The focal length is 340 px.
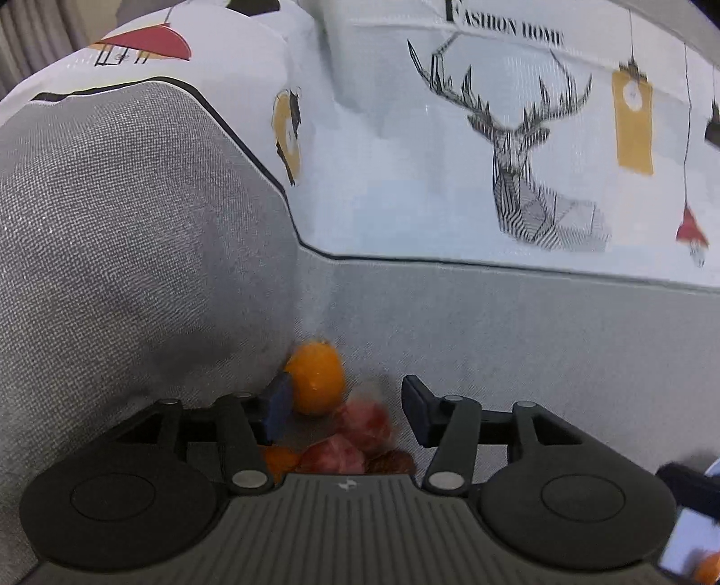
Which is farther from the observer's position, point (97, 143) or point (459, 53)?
point (459, 53)

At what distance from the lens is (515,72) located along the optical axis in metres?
0.228

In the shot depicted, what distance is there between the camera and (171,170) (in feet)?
0.349

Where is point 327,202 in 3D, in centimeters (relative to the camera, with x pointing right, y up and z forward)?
(-1.8, 7.4, 24.6)

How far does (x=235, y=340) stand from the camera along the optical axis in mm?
149

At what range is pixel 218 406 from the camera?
91 millimetres

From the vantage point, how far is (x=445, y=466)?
64 mm

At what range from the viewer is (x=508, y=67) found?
22.6cm

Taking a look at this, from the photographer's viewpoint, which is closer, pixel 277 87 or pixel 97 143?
pixel 97 143

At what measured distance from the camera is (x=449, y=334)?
8.07 inches

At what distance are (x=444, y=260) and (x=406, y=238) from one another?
0.108ft

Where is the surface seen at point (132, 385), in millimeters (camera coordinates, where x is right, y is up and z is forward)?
(-69, -27, 87)

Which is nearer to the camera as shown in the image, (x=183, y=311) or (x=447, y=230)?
(x=183, y=311)

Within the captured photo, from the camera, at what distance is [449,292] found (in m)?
0.221

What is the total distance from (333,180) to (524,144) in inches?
7.01

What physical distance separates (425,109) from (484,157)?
6.9 centimetres

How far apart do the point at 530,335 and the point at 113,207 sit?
235 millimetres
